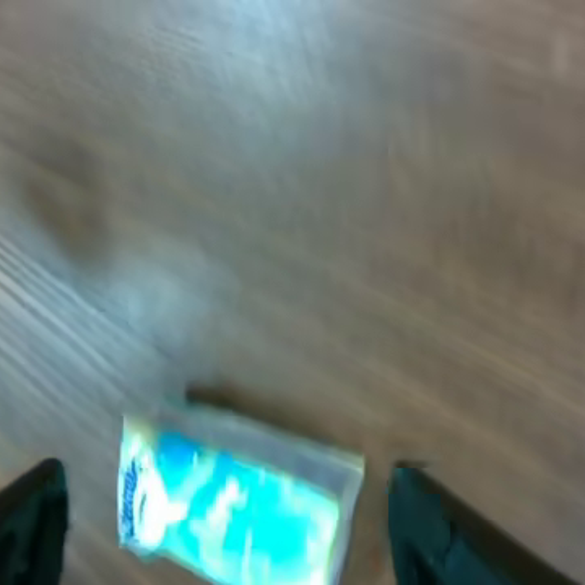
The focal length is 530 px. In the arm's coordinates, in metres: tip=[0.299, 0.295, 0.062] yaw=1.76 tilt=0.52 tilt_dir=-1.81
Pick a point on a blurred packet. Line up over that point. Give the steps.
Blurred packet: at (233, 498)
Where the gripper would land: (342, 361)
Gap right in the image ≈ -0.020 m
Gap up in the image ≈ -0.034 m
Image right, in the arm's axes = (cos(yaw), sin(yaw)) = (cos(1.76), sin(1.76)) = (-0.188, 0.982)
Image up, in the arm's axes = (-sin(yaw), cos(yaw)) = (-0.982, -0.188)
Move = gap right * image right + gap up * image up = -0.020 * (-0.188, 0.982) + (-0.034) * (-0.982, -0.188) = (0.037, -0.013) m
Goal = tip + move = (0.299, 0.295) + (0.037, -0.013) = (0.336, 0.282) m
Length of the move = sqrt(0.037^2 + (-0.013)^2) = 0.039 m
Lined up before the move (within 0.02 m)? 0.039 >= 0.02, so no
